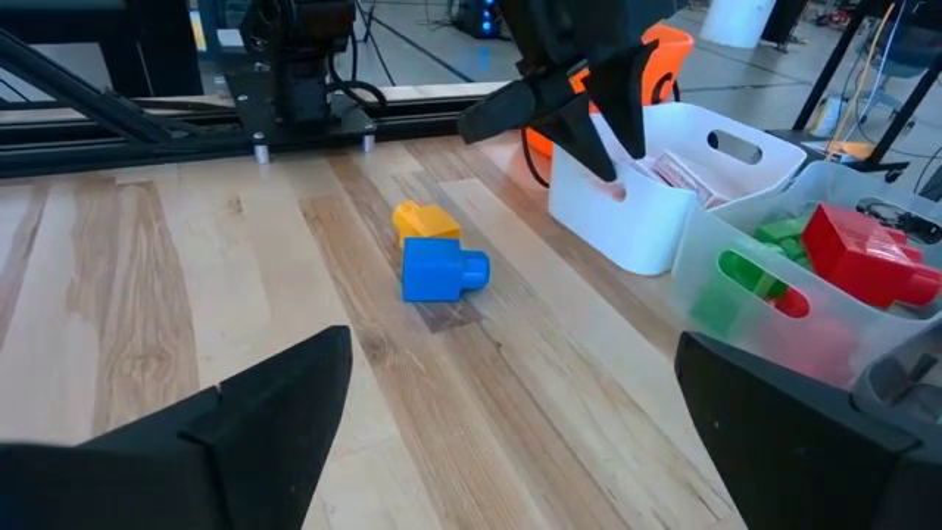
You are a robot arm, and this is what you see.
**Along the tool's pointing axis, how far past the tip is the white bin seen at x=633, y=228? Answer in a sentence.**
The gripper's remaining advance to be level with the white bin seen at x=633, y=228 is 25.2 centimetres.

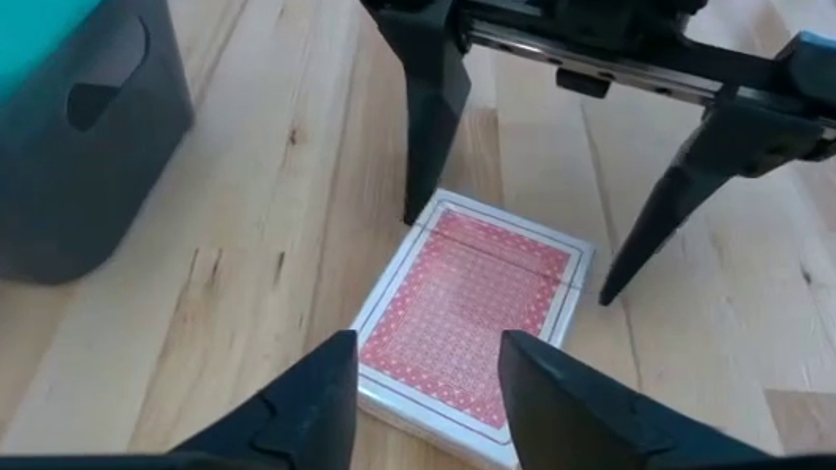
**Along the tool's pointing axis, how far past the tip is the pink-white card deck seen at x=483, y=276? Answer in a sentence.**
The gripper's remaining advance to be level with the pink-white card deck seen at x=483, y=276 is 7.7 centimetres.

